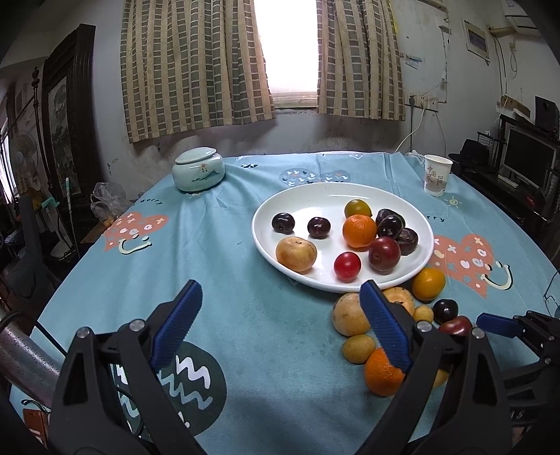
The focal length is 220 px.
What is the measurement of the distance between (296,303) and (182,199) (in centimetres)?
36.2

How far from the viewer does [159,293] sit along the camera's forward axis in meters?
0.23

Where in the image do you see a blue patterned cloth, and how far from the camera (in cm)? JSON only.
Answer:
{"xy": [245, 333], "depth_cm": 18.6}

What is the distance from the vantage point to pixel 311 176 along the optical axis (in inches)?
19.91

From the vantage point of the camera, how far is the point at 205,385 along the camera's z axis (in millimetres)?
135

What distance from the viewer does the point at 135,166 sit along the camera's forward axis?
1.14 metres

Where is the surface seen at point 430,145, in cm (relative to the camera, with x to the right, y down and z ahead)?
(91.3, -46.4, 100.9)

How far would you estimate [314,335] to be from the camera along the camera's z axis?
181mm

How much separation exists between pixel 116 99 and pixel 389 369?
1.63 metres

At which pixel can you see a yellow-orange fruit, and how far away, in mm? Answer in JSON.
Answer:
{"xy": [428, 284], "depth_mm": 181}

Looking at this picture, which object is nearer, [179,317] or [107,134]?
[179,317]

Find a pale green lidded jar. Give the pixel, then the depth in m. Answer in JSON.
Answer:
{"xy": [198, 170], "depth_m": 0.461}

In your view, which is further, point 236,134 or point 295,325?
point 236,134

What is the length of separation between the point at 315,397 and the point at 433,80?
1.48m

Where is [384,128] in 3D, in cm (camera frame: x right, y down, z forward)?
(57.6, -51.4, 101.1)

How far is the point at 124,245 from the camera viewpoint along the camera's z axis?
0.31 metres

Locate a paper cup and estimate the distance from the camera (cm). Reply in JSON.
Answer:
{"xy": [436, 175], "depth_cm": 37.4}

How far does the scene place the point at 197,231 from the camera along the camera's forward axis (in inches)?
13.33

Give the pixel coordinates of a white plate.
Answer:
[266,242]

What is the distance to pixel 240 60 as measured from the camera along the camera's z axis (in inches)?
30.58

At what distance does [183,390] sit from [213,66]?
1083 mm

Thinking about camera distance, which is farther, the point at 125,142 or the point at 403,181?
the point at 125,142
